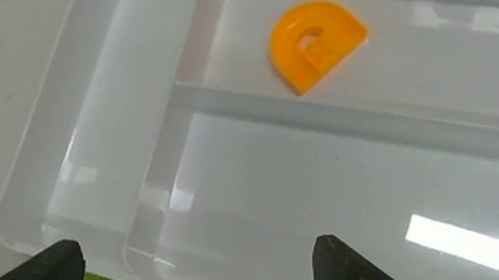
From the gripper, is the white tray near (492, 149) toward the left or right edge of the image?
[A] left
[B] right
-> [B]
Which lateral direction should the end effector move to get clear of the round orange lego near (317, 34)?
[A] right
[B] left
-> [B]
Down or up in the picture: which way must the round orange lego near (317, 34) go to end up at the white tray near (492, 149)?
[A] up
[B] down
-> [B]
